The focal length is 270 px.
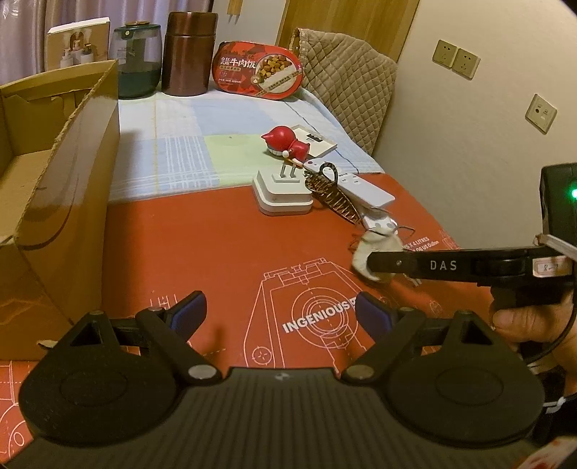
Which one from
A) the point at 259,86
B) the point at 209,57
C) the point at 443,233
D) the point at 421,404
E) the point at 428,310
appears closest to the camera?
the point at 421,404

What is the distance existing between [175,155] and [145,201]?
0.335ft

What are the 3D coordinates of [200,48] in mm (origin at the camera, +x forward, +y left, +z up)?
(455, 171, 380)

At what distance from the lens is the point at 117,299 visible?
0.615 ft

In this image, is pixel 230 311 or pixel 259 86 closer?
pixel 230 311

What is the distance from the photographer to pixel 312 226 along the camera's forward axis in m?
0.305

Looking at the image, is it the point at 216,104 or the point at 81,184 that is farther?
the point at 216,104

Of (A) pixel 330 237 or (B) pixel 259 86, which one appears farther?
(B) pixel 259 86

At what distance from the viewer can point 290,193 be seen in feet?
0.966

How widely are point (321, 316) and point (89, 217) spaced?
0.695ft

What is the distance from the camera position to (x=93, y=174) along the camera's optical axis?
0.189 m

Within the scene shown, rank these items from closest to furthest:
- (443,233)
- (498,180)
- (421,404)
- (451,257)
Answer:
(421,404) < (451,257) < (443,233) < (498,180)

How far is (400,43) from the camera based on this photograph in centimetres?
74.6

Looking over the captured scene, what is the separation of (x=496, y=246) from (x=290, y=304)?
2.620ft

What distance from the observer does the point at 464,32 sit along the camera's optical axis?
1.770 ft

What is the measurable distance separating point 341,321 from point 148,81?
56.9cm

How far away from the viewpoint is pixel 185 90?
0.501 metres

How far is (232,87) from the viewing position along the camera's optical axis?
21.90 inches

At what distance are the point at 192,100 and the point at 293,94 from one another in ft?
0.866

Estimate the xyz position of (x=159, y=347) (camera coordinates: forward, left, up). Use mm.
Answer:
(68, 36, -35)

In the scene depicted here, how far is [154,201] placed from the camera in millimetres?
277

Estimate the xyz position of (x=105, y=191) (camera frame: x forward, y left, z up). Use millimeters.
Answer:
(244, 189, 41)

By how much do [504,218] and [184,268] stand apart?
2.845ft
